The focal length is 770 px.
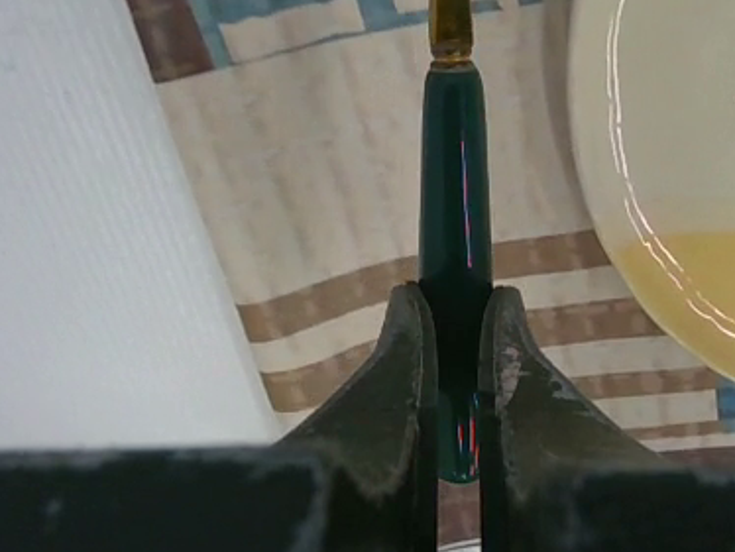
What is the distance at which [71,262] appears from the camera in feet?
0.75

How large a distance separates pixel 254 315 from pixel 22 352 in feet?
0.27

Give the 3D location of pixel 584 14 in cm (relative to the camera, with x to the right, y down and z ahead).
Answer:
(4.7, -5.6, 15.7)

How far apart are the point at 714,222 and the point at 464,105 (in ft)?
0.29

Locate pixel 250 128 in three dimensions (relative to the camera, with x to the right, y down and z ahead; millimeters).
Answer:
(-28, -36, 189)

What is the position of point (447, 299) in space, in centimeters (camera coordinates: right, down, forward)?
(1.4, 0.4, 13.8)

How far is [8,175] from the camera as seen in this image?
216 mm

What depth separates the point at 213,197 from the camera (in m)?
0.20

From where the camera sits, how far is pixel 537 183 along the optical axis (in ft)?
0.62

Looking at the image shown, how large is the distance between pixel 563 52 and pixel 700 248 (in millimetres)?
61

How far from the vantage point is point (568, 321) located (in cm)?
21.1

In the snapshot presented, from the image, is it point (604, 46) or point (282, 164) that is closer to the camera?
point (604, 46)

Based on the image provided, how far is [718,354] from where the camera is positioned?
0.20 m

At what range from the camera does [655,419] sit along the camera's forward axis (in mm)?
224

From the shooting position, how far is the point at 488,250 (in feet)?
0.46

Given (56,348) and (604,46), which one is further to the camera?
(56,348)

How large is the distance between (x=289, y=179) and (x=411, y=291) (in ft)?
0.23

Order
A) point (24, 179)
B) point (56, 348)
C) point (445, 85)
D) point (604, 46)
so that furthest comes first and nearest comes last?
point (56, 348) → point (24, 179) → point (604, 46) → point (445, 85)

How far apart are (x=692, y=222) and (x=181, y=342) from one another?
0.15 m

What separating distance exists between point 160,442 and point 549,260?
5.51 inches

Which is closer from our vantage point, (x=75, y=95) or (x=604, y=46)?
(x=604, y=46)

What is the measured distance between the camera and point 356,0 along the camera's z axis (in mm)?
174

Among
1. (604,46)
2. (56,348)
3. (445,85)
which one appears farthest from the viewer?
(56,348)
